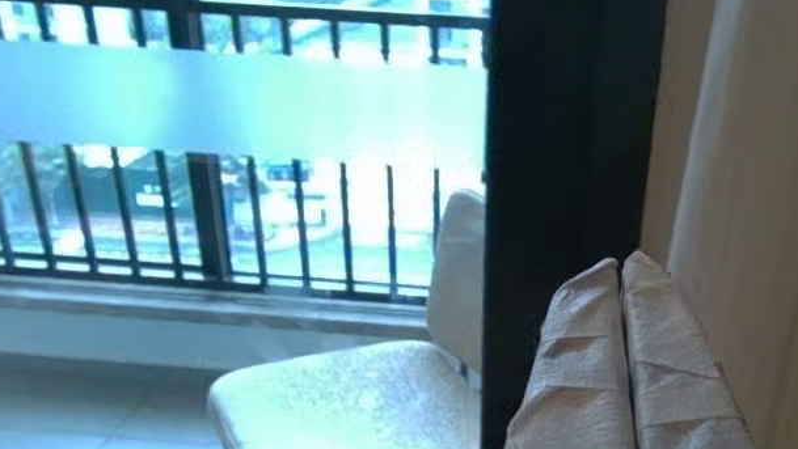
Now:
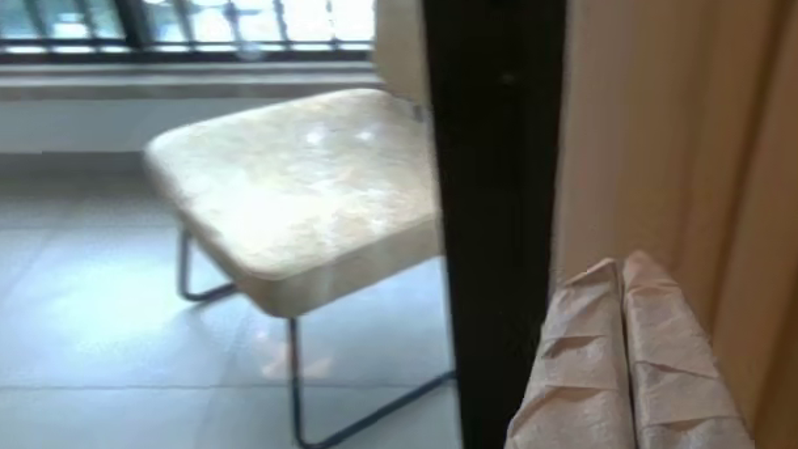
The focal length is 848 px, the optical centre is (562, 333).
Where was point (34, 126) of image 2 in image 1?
[108, 336]
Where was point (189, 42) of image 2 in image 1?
[262, 274]
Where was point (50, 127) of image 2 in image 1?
[122, 339]
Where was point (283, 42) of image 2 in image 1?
[347, 281]
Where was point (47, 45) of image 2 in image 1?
[135, 267]
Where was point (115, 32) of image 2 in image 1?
[198, 261]
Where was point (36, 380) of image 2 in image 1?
out of view
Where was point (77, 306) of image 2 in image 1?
out of view
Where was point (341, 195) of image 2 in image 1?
out of view
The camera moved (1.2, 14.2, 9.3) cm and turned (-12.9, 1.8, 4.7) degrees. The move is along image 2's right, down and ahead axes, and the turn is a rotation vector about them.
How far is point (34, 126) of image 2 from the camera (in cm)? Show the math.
In image 1: (108, 336)
Lens distortion: too large to triangulate
Estimated depth ≈ 221.3 cm
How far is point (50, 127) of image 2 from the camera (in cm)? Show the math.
In image 1: (122, 339)
Lens distortion: too large to triangulate
Estimated depth ≈ 222.0 cm
